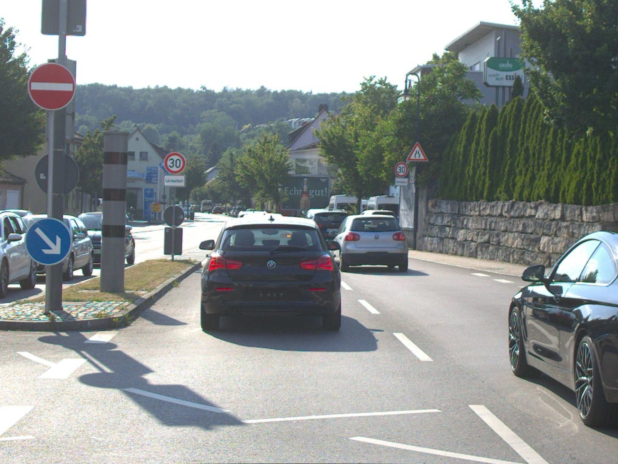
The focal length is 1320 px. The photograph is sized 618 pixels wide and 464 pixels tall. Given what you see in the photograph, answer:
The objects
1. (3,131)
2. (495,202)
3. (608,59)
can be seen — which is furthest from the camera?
(3,131)

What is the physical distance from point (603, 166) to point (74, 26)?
2095 cm

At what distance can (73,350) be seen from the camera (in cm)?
1411

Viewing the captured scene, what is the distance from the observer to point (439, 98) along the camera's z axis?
54.4 meters

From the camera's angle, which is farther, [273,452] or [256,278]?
[256,278]

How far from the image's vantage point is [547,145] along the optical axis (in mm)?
39687

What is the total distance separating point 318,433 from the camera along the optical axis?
9.18 m

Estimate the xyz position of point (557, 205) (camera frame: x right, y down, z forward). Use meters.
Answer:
(7.06, -0.73, 37.75)

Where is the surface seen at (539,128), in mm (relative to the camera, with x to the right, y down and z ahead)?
(7077, -3141, 40773)

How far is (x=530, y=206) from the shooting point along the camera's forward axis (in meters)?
40.5

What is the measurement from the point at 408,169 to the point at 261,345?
37.9 metres

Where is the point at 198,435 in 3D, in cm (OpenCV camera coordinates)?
(-75, 137, 892)

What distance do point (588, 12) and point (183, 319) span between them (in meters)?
16.3

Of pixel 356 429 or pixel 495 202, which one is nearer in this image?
pixel 356 429

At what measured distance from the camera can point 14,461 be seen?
8.00 meters

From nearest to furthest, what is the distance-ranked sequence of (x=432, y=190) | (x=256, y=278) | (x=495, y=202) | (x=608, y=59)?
(x=256, y=278), (x=608, y=59), (x=495, y=202), (x=432, y=190)

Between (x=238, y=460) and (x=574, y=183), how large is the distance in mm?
30155

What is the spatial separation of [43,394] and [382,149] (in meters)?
46.5

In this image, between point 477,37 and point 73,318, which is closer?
point 73,318

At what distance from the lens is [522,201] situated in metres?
41.0

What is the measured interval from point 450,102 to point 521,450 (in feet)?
147

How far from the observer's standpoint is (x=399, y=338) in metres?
15.9

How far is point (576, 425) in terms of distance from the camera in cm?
955
